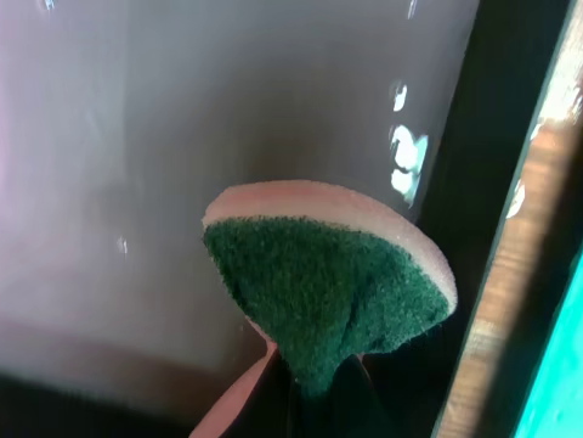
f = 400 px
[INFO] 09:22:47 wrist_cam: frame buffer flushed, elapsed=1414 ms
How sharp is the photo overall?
The photo is rather soft and blurry, especially in the background.
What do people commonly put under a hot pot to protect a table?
A trivet
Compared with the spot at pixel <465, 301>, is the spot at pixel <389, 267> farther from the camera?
Nope
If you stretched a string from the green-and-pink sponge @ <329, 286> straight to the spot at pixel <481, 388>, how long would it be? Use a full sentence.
From the green-and-pink sponge @ <329, 286> to the spot at pixel <481, 388> it is 8.2cm.
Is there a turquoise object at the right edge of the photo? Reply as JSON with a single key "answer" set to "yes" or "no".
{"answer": "yes"}
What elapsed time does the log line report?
1414 ms
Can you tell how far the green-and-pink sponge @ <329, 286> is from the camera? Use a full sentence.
From where the picture was taken, the green-and-pink sponge @ <329, 286> is about 7.2cm away.
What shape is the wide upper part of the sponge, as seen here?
Like a fan or wedge
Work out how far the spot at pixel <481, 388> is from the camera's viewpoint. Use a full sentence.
The depth at the spot at pixel <481, 388> is 12.0cm.
